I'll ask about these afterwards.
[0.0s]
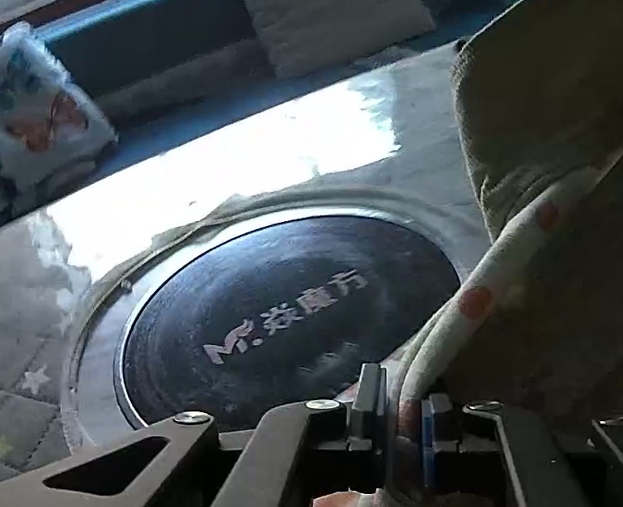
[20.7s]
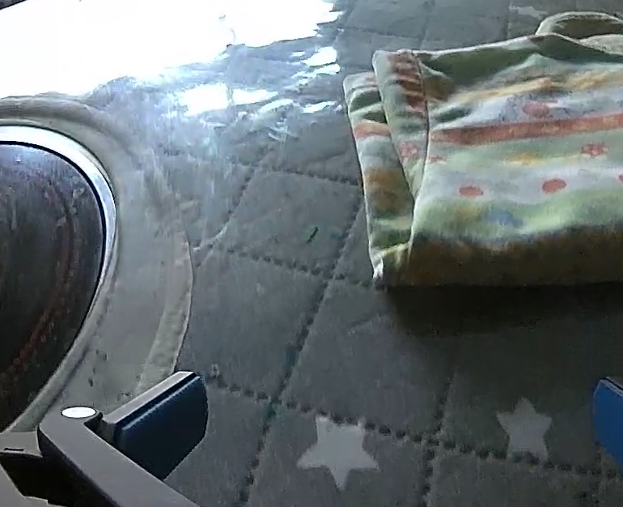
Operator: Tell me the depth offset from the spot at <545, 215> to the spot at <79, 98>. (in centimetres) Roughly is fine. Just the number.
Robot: 13
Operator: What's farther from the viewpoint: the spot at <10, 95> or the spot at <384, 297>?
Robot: spot at <10, 95>
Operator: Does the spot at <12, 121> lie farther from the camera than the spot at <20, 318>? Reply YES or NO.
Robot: YES
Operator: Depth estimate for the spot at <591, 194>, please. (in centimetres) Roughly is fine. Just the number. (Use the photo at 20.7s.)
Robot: 21
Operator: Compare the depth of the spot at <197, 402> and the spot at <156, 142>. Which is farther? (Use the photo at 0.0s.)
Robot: spot at <156, 142>
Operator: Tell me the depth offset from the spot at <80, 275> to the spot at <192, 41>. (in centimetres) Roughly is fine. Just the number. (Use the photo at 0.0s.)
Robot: 136
